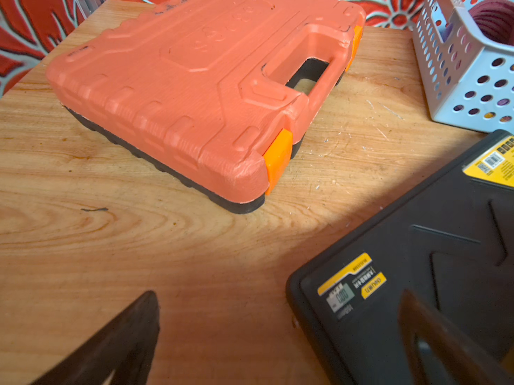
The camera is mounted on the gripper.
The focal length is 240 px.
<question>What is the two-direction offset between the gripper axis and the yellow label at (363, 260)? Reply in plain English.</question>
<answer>It's 5.2 cm to the right and 2.3 cm down.</answer>
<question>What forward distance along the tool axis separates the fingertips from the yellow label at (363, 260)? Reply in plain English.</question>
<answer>Approximately 4.1 cm.</answer>
